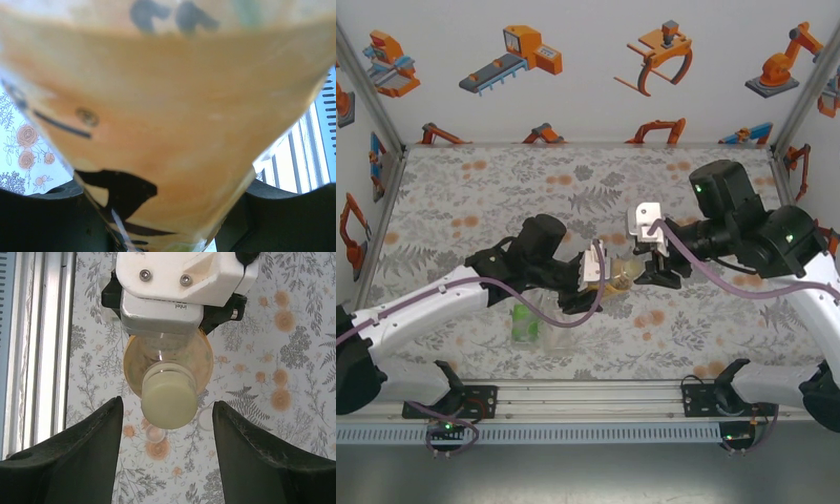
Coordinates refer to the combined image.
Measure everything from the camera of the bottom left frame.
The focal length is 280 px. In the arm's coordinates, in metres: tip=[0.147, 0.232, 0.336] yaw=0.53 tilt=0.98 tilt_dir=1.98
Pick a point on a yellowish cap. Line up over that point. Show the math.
Yellowish cap: at (168, 400)
Going straight down, the gripper lands at: (167, 406)
Gap right in the picture ≈ 0.000 m
Gap up in the picture ≈ 0.004 m
Picture right, in the arm's axes = (cos(yaw), sin(yaw)) = (cos(0.53), sin(0.53)) = (0.863, 0.506)
Picture up, in the arm's axes = (-sin(yaw), cos(yaw)) = (-0.506, 0.863)
Move = gap right × picture right + gap up × picture up = 0.000 × (0.863, 0.506) + 0.004 × (-0.506, 0.863) = (-0.002, 0.003) m
Target = tip + move = (0.147, 0.232) + (-0.002, 0.003) = (0.145, 0.235) m
Distance to move = √((-0.002)² + 0.003²) = 0.004 m
Lined up to begin with (within 0.02 m)? 0.004 < 0.02, so yes
